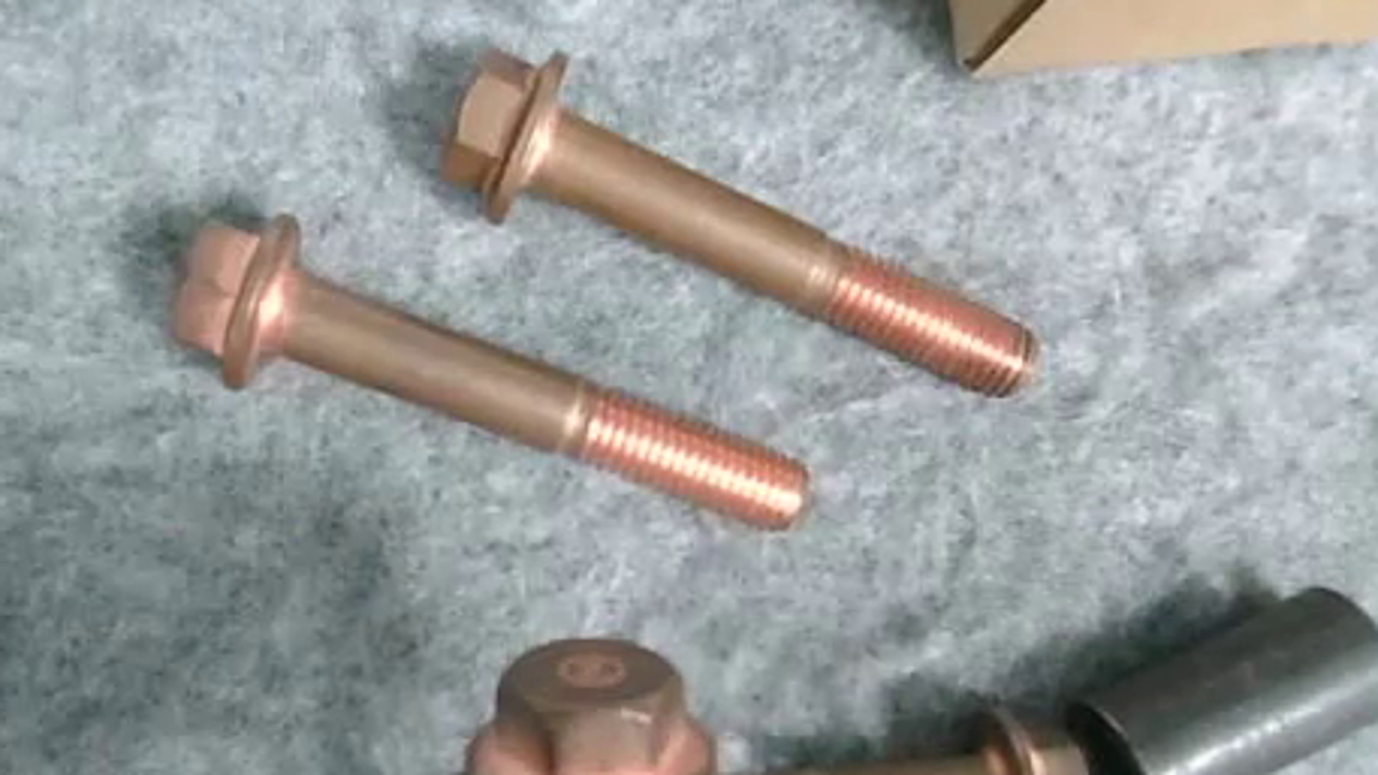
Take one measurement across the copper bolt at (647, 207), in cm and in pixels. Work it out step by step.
Physical size ~ 6.3 cm
Endpoints: (465, 100), (914, 364)
Size in pixels = sqrt((914 - 465)**2 + (364 - 100)**2) = 521 px
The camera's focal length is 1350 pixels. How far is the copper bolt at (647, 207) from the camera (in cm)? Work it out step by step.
Distance from the camera = focal length * physical size / size in pixels = 1350 * 6.3 / 521 = 16.3 cm
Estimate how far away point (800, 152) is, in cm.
17.1
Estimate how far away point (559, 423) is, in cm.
15.6
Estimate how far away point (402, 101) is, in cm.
16.5
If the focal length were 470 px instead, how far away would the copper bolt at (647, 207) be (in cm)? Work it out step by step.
Distance from the camera = focal length * physical size / size in pixels = 470 * 6.3 / 521 = 5.7 cm
